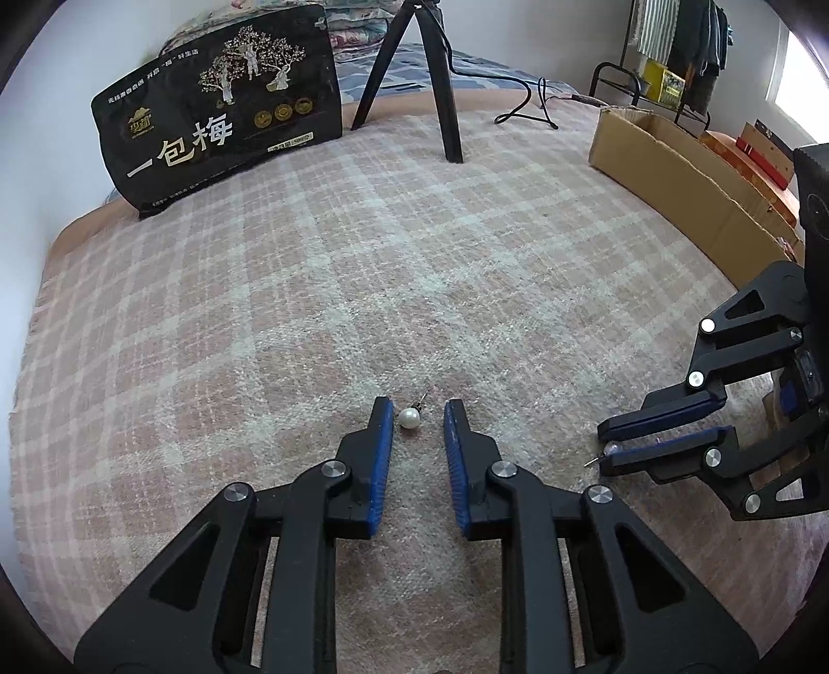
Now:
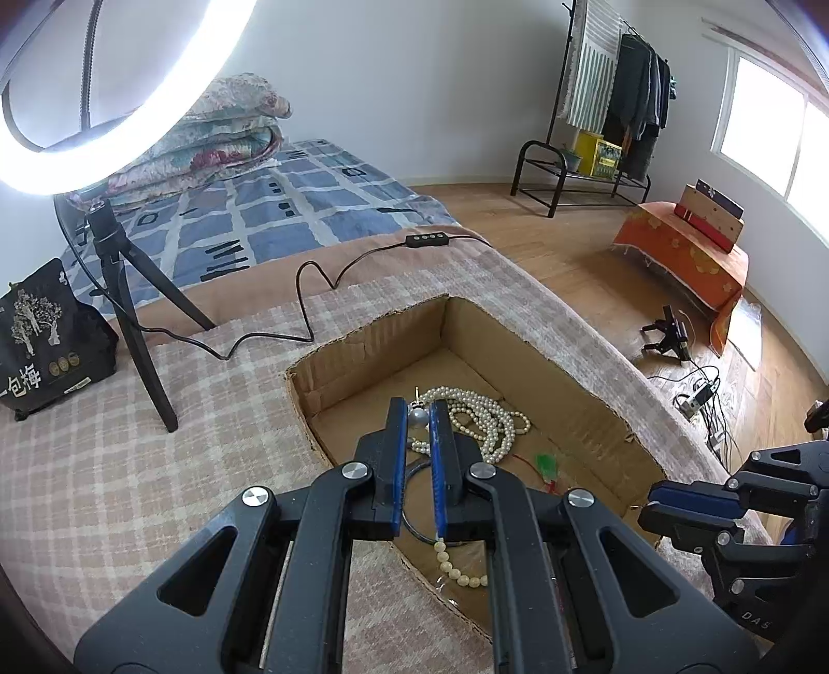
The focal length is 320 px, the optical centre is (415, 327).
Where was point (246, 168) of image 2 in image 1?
[362, 54]
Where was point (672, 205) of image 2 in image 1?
[733, 139]
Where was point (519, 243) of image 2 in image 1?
hidden
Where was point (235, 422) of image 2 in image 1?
[538, 156]
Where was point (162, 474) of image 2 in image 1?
[484, 181]
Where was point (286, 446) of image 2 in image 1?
[590, 173]
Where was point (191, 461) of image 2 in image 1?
[512, 173]
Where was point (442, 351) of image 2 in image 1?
hidden
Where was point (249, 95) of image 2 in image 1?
out of view
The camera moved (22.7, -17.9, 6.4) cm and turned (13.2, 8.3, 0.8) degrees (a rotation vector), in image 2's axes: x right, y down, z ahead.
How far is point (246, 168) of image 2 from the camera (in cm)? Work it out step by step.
In image 1: (362, 54)
Lens distortion: too large to triangulate
Depth by eye ≈ 78.1 cm
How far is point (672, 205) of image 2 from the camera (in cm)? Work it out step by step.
In image 1: (733, 139)
Lens distortion: too large to triangulate
Depth by eye ≈ 132.3 cm
